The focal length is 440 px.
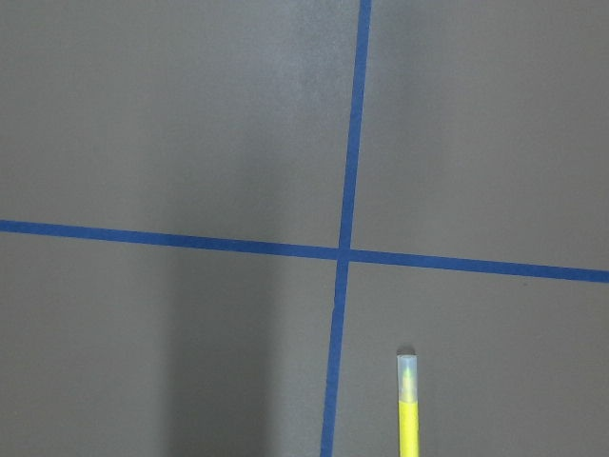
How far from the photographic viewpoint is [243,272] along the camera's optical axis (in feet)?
1.22

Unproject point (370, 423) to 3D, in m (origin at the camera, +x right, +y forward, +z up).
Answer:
(0.055, 0.364, -0.163)

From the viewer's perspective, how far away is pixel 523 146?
372mm

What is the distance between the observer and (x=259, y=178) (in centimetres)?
37.4

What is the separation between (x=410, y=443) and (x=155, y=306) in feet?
0.78

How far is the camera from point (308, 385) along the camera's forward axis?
36.6 cm

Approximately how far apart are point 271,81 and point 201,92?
6.1cm

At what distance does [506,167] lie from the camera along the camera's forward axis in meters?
0.37

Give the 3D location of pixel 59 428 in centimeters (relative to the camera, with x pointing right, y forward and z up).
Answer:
(-20.5, 36.6, -16.9)

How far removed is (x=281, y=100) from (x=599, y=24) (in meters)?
0.28

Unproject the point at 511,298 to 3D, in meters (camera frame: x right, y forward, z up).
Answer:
(0.173, 0.367, -0.060)

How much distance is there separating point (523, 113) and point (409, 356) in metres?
0.23

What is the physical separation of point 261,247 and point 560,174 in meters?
0.26

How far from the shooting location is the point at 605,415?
0.36 meters

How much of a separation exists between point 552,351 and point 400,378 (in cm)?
13.0

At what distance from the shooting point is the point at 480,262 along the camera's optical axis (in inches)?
14.49

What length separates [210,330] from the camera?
36.9cm

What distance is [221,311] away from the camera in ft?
1.21
